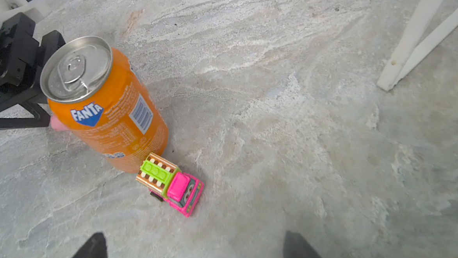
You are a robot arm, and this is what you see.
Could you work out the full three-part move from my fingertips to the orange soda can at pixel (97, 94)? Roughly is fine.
61 mm to the left, then 13 mm up, then 90 mm forward
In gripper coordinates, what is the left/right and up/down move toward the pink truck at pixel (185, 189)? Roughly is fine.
6 mm to the left, then 70 mm down
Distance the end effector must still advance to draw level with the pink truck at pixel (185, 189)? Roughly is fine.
about 96 mm
